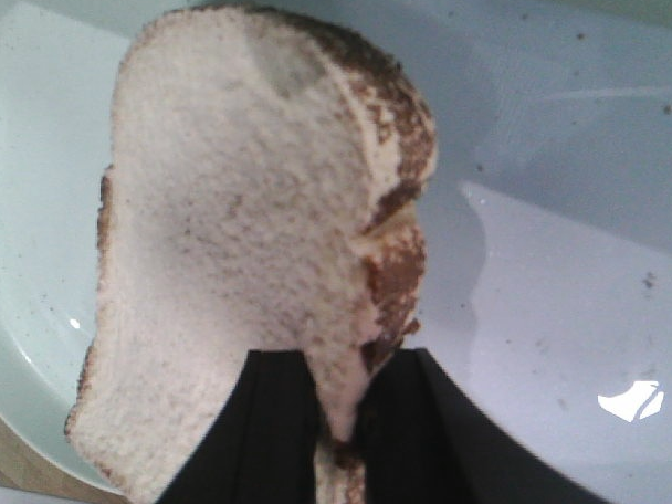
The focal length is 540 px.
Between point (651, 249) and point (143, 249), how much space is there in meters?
0.122

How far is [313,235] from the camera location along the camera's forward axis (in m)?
0.104

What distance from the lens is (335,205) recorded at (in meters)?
0.099

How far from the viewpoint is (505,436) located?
8.2 centimetres

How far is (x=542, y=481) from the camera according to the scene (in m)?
0.072

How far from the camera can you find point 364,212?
0.312 feet

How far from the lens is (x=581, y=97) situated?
0.412ft

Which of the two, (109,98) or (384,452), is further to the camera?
(109,98)

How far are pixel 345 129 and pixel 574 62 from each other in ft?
0.211

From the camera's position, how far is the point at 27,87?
0.653ft

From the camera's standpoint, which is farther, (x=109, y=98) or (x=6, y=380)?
(x=6, y=380)

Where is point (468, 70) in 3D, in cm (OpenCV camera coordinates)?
(3.3, -4.5, 13.5)

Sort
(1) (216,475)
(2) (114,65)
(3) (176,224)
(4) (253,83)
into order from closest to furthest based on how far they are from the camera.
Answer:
1. (1) (216,475)
2. (4) (253,83)
3. (3) (176,224)
4. (2) (114,65)

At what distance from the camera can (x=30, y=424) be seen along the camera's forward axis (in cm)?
21.3

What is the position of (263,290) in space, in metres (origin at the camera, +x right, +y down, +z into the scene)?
(-0.015, 0.008, 0.115)

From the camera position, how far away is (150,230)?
0.137m

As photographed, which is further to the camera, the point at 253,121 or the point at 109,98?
the point at 109,98

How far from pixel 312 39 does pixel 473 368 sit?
96mm

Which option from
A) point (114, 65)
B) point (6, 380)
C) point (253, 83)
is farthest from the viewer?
point (6, 380)

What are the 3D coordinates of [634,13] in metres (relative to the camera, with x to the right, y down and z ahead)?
(0.064, -0.051, 0.118)

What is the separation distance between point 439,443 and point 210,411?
72 mm

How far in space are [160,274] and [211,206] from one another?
29 millimetres

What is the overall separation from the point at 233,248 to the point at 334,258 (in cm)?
2.9
